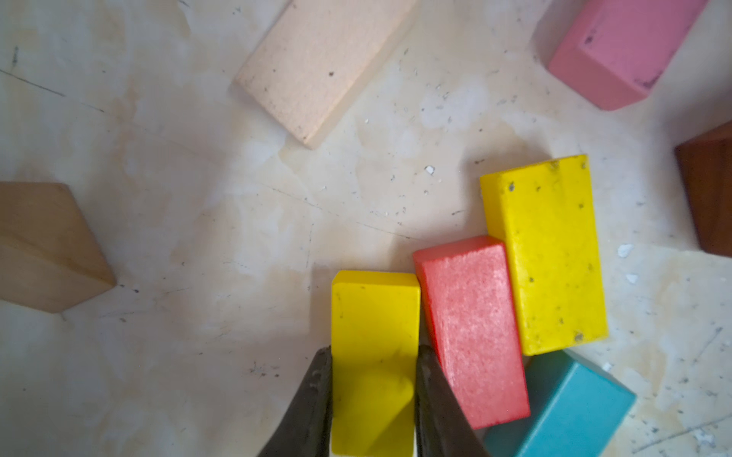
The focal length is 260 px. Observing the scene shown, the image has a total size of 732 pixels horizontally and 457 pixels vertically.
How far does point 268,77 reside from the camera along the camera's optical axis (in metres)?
0.081

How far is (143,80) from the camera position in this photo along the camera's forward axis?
91 millimetres

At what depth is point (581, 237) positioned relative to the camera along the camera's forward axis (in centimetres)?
8.4

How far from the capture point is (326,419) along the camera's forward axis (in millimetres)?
86

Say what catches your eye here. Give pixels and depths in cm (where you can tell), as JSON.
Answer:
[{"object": "tan triangle", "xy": [47, 245]}, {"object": "yellow block", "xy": [376, 317], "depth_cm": 8.5}]

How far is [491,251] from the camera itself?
8.4 cm

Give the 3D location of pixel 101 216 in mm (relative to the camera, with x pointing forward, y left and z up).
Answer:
(95, 100, 1)

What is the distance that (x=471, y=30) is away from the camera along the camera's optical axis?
0.302 ft

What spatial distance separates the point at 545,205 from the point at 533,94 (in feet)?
0.135

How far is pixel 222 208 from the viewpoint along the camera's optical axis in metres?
0.096

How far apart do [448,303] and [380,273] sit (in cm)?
2.5

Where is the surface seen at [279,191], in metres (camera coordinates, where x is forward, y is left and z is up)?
(0.096, 0.033, 0.010)

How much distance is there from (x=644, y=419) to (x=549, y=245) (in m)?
0.093

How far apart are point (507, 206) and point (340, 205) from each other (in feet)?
0.188

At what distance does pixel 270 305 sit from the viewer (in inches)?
3.92
